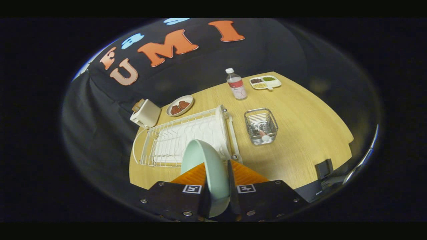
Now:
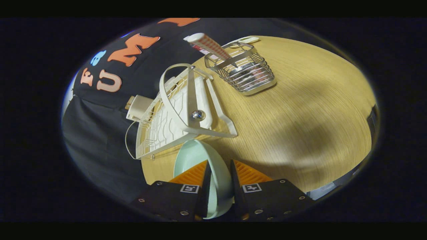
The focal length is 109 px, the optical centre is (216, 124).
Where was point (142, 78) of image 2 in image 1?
[157, 83]
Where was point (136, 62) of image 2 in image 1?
[162, 65]
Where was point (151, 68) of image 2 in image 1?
[170, 78]
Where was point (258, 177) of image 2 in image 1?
on the gripper
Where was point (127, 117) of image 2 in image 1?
[132, 119]
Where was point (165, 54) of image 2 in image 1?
[191, 71]
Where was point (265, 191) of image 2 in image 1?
on the gripper
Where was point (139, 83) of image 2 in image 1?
[151, 87]
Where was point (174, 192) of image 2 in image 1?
on the gripper
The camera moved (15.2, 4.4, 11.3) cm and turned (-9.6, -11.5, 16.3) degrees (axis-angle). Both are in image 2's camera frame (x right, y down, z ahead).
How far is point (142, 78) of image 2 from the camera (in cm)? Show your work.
In image 1: (157, 83)
Lens distortion: too large to triangulate
Depth by eye ≈ 63.9 cm
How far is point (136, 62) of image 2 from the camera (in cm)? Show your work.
In image 1: (162, 65)
Lens distortion: too large to triangulate
Depth by eye ≈ 49.5 cm
